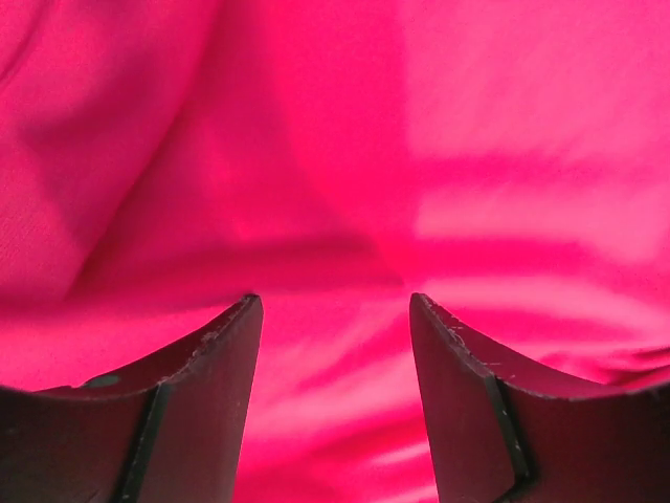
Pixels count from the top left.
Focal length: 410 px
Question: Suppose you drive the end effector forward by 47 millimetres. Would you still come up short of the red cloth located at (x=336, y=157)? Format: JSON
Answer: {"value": false}

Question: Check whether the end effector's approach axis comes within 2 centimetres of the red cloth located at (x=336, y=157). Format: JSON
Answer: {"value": false}

